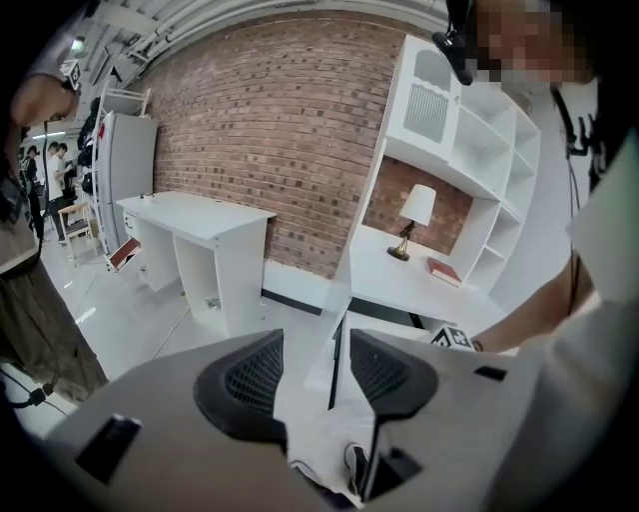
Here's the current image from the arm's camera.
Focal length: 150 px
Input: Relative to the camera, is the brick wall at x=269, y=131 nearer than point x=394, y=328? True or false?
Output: False.
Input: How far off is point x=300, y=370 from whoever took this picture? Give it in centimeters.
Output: The depth is 83.1 centimeters.
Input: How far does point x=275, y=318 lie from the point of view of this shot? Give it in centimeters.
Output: I'd estimate 115.5 centimeters.
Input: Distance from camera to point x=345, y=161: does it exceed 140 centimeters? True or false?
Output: False.
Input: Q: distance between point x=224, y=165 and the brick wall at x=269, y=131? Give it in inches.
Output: Somewhere around 17.2 inches.
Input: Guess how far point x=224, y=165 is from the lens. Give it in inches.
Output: Roughly 37.2 inches from the viewpoint.
